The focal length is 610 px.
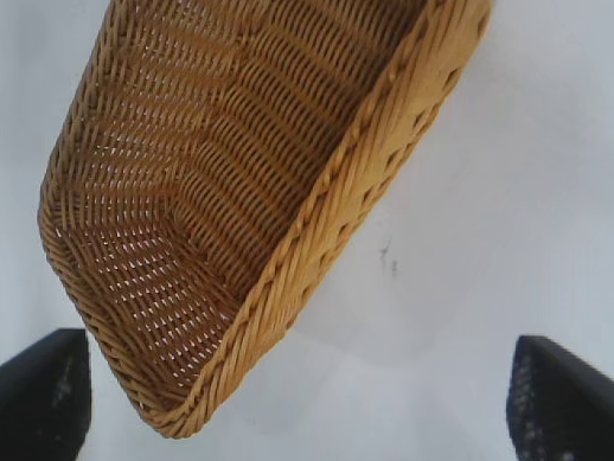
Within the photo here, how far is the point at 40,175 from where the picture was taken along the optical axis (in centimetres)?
51.0

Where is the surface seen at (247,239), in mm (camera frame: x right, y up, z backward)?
(-36, -6, -364)

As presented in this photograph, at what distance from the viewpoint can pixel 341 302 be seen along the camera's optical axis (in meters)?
0.326

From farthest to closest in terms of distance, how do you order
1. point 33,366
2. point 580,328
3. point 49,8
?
point 49,8 > point 580,328 > point 33,366

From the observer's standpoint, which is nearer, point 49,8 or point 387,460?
point 387,460

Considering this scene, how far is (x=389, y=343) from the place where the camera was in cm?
30.9

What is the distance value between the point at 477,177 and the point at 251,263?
14.4 centimetres

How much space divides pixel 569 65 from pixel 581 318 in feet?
0.349

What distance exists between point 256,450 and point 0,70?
0.418 metres

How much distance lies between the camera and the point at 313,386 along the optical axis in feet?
1.105

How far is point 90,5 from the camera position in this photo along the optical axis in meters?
0.470

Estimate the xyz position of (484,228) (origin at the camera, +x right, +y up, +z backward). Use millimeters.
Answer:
(81, 1, -280)

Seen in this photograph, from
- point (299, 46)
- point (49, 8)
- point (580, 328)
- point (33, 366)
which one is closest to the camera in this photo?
point (33, 366)

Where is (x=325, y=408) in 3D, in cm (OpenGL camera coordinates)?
(1.0, -9.6, -33.2)

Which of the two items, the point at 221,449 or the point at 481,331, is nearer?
the point at 481,331

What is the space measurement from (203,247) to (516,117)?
203 millimetres

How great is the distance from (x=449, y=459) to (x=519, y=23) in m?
0.202

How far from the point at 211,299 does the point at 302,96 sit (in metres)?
0.133

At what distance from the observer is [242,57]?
36.8 centimetres

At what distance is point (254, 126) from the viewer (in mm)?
361

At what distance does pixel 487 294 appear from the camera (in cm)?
27.8

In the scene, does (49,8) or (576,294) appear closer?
(576,294)

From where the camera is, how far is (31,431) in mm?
96
